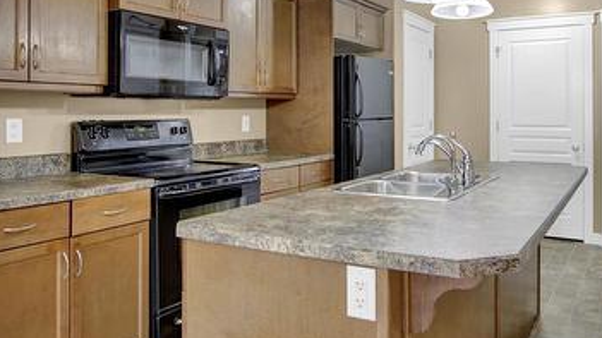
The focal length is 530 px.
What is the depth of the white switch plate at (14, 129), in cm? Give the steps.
Edge pixels: (14, 118), (14, 143)
Physical size ≈ 12.1 cm
Size in pixels = 143 - 118 = 25 px
Distance = focal length * physical size / size in pixels = 530 * 12.1 / 25 = 256.5 cm
